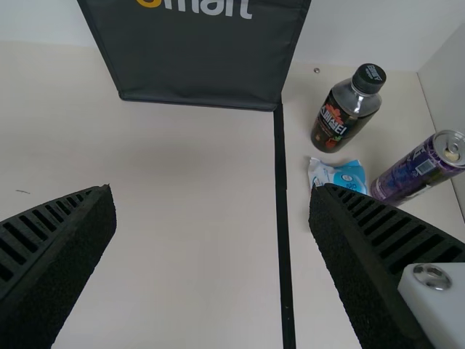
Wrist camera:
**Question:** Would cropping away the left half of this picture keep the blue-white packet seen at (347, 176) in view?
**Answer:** yes

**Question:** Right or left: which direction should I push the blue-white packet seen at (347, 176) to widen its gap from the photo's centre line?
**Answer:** right

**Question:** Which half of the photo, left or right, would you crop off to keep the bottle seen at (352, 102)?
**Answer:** left

